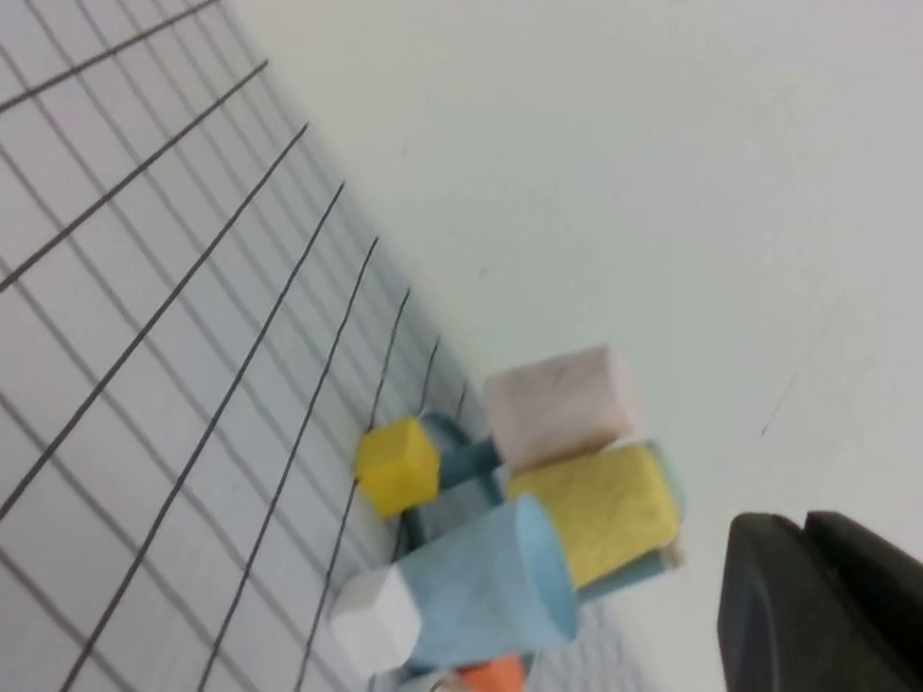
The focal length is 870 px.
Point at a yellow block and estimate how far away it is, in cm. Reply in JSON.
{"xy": [610, 505], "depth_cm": 49.7}
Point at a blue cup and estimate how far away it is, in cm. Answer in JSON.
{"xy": [492, 590], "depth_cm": 42.8}
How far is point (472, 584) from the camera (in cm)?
43.4
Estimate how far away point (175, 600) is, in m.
0.323
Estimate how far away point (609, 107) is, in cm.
62.7
